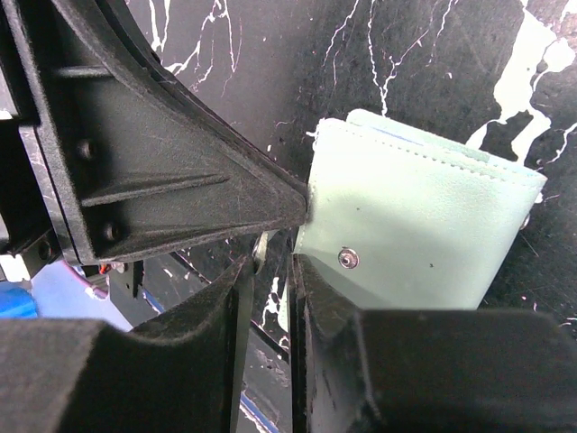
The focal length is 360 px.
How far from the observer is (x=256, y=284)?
22.2 cm

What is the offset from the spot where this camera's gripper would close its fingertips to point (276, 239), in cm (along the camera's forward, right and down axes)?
(5.2, 0.1, -0.6)

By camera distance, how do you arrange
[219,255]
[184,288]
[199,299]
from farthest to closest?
1. [184,288]
2. [219,255]
3. [199,299]

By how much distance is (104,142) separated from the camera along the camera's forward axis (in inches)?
4.62

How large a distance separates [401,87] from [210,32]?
0.116 m

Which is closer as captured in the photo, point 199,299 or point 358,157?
point 199,299

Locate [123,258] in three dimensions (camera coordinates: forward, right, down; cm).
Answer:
(12.5, -5.9, 1.4)

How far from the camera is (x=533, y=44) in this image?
10.9 cm

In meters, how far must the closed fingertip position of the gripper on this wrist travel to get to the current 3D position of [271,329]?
0.091

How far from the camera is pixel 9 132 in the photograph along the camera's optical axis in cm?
10.2

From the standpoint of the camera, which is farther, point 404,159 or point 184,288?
point 184,288

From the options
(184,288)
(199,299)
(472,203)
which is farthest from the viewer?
(184,288)

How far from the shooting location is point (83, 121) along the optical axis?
11.3 centimetres

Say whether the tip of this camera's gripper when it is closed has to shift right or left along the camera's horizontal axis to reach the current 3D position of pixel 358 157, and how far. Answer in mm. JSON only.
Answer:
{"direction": "right", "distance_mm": 33}

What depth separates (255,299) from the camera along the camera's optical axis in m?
0.227

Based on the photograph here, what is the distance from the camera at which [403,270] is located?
5.14 inches

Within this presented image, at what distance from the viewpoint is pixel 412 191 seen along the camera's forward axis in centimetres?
12.1

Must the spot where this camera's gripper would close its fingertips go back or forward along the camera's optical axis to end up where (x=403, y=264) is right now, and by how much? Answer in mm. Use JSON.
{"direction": "back", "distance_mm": 19}

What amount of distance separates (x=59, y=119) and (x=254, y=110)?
0.335 ft

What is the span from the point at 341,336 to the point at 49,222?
0.375ft

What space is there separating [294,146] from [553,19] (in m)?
0.107

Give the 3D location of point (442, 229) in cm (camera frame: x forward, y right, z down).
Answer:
(12.0, 5.2, 0.3)

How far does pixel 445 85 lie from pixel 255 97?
0.313ft

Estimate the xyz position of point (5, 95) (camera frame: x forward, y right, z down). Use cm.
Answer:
(9.2, -7.4, -3.3)

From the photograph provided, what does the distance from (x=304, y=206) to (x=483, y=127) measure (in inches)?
2.72

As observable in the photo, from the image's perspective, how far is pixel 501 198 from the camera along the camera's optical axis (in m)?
0.108
